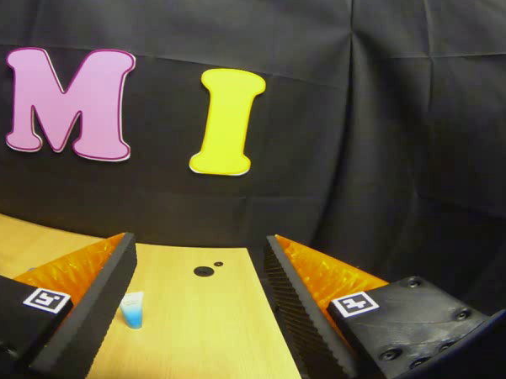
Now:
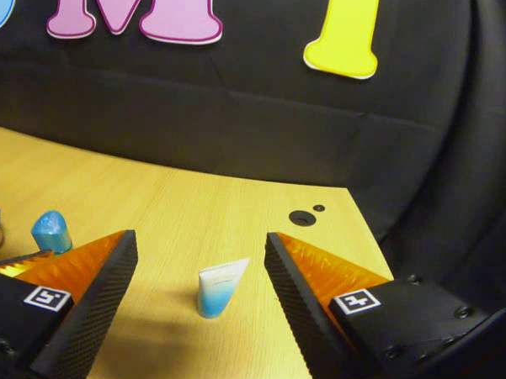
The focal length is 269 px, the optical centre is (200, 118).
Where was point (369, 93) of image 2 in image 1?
[248, 182]
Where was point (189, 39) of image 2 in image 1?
[108, 158]
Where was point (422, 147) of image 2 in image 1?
[308, 213]
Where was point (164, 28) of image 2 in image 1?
[90, 150]
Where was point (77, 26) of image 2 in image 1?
[28, 143]
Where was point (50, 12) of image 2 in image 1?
[7, 128]
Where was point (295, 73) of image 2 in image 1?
[186, 176]
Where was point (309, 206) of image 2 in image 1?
[210, 263]
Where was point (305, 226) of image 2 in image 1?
[205, 276]
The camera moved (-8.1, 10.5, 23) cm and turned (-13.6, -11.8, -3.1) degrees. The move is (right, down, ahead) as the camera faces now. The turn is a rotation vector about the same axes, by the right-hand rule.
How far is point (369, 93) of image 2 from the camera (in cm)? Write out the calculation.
Match in image 1: (248, 182)
Lens distortion: too large to triangulate
Depth ~ 49.1 cm
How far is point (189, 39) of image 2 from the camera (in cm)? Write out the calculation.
Match in image 1: (108, 158)
Lens distortion: too large to triangulate
Depth ~ 49.0 cm
